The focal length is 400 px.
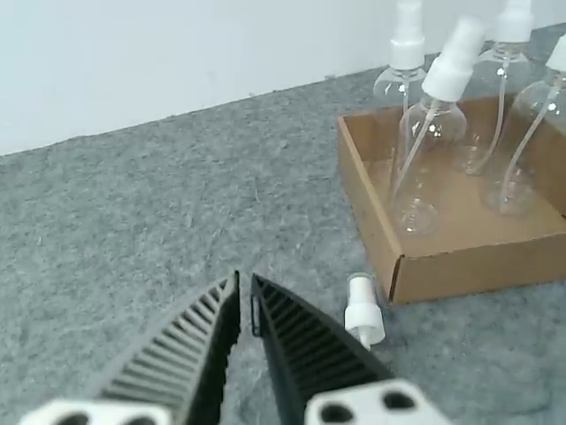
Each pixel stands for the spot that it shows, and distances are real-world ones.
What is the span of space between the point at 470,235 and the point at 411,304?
0.09 metres

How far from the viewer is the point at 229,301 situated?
11.5 cm

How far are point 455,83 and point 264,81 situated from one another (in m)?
0.32

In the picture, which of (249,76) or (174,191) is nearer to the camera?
(174,191)

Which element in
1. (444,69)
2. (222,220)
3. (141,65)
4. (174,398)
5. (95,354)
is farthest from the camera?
(141,65)

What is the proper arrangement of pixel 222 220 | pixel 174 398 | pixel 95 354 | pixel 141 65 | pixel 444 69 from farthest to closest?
pixel 141 65 → pixel 222 220 → pixel 95 354 → pixel 444 69 → pixel 174 398

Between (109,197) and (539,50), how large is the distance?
574 mm

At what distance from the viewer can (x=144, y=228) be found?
36.0 cm

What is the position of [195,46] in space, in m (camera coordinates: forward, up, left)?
(0.463, 0.196, 0.099)

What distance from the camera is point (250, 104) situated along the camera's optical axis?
0.51m

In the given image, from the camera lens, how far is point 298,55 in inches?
19.92

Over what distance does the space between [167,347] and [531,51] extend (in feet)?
2.05

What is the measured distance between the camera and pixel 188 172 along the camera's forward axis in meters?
0.42

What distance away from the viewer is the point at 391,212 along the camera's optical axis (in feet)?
1.13

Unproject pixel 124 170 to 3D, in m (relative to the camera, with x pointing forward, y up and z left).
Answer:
(0.429, 0.049, 0.169)

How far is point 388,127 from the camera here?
1.196ft

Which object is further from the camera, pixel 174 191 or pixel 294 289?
pixel 174 191

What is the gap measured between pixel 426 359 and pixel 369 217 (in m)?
0.10

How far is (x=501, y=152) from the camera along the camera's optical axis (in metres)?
0.38

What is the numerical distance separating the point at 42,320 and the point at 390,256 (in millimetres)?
256

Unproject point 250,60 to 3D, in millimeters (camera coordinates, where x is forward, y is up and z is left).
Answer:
(492, 192, 38)

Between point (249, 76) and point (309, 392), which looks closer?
point (309, 392)

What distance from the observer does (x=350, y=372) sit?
8.6 centimetres
